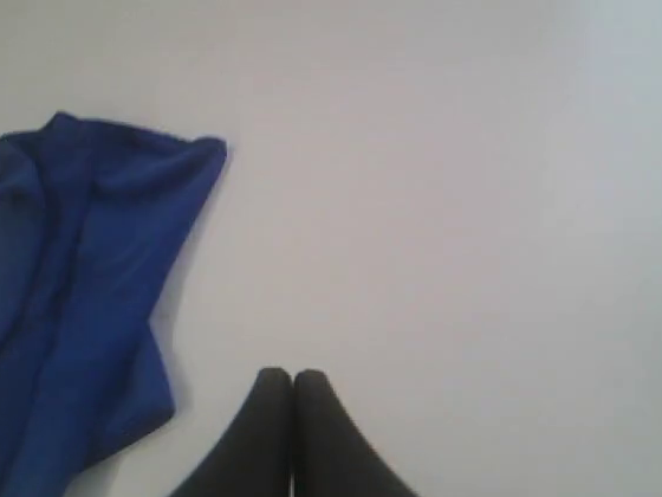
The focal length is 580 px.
How much do the fingers need to go left or right to get in line with the blue towel near (x=62, y=321)? In meters, please. Roughly is fine.

0.15 to the left

If I'm looking through this camera, how far away is the blue towel near (x=62, y=321)? In meters, please. Roughly is fine. Number only.

0.39

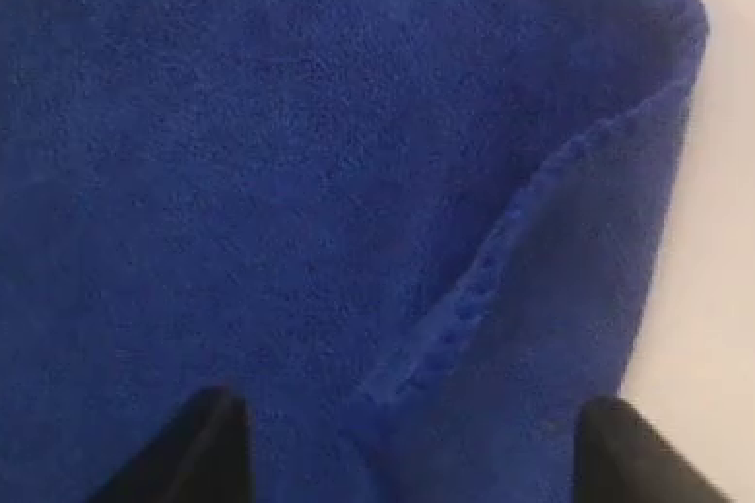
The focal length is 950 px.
How much do the fingers need to go left or right to get in line with the towel near (x=142, y=80)? In meters, please. Roughly is fine.

0.05 to the left

If I'm looking through this camera, how far away is the towel near (x=142, y=80)? In meters, please. Roughly is fine. Number only.

0.20

